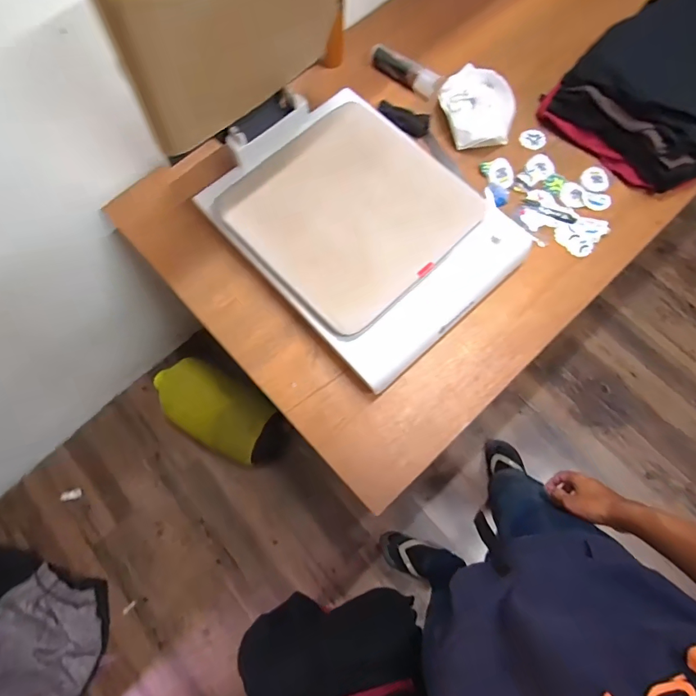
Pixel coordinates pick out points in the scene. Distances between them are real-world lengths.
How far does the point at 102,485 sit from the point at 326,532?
837 mm

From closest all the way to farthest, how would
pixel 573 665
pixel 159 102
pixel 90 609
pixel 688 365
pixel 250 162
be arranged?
pixel 573 665
pixel 159 102
pixel 250 162
pixel 90 609
pixel 688 365

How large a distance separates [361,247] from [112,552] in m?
1.410

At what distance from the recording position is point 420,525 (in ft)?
4.804

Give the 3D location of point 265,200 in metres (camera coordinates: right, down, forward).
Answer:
(-0.148, -0.265, 0.751)

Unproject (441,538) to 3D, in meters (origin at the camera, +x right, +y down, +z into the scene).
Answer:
(0.321, 0.659, 1.446)

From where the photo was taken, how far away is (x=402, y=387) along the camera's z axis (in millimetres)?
784

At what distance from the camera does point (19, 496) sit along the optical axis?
1526 mm

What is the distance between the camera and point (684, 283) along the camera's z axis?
5.438 ft

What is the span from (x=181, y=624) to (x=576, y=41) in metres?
2.193

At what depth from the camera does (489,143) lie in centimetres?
92.9

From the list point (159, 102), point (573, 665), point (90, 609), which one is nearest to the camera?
point (573, 665)

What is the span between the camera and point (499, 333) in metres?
0.836

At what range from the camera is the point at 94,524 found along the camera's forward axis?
1476 mm

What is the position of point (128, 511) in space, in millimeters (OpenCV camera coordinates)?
(-787, 585, 1501)

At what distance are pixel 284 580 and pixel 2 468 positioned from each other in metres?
1.104

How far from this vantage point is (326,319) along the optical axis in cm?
74.4

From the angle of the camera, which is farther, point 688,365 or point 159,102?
point 688,365

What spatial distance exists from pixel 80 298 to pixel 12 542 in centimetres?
94.8

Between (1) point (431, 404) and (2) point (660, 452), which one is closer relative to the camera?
(1) point (431, 404)

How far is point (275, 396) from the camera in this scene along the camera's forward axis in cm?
79.8

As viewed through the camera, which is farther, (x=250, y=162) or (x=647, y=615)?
(x=250, y=162)

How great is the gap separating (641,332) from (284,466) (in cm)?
144.9
